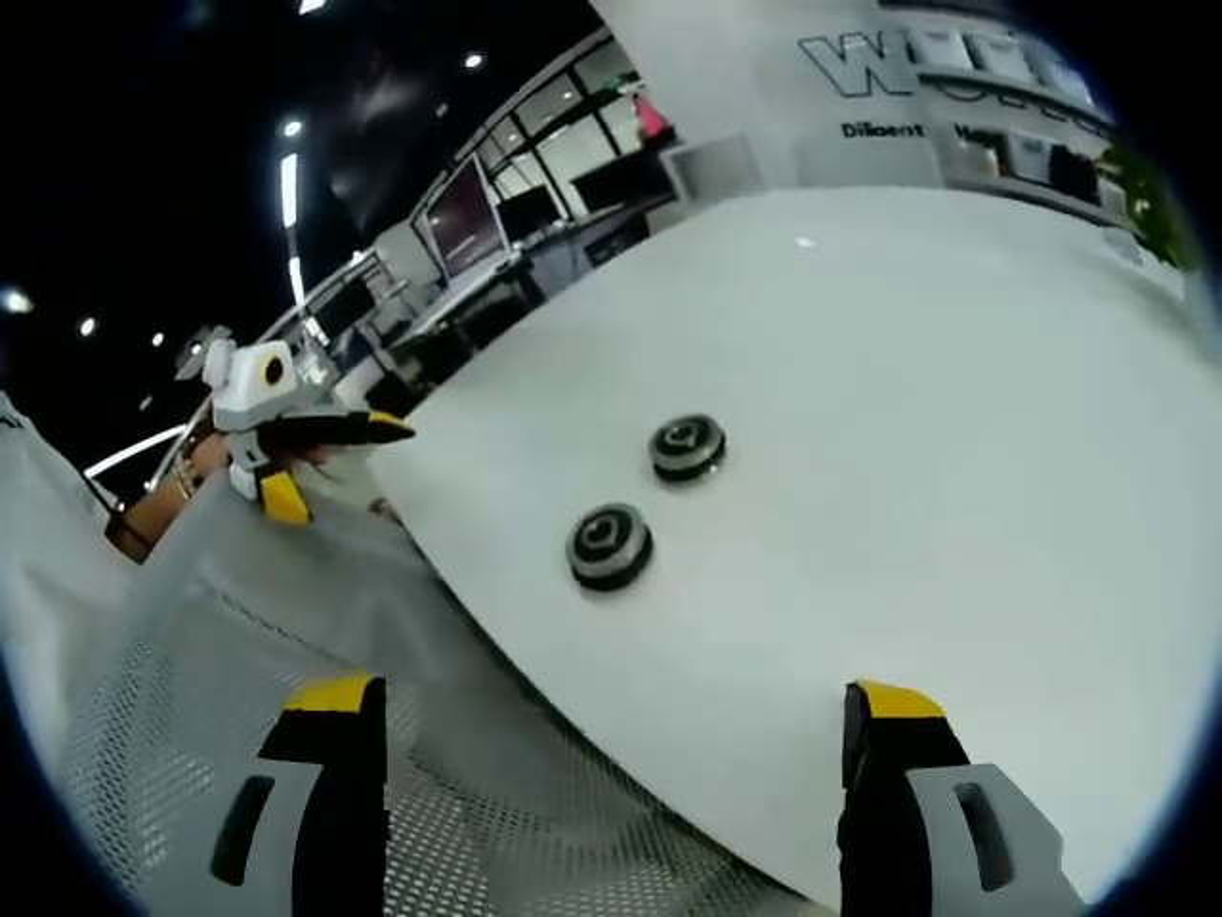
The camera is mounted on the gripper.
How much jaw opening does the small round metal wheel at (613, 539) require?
about 4.0 cm
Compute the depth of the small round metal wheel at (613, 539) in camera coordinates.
about 18.5 cm
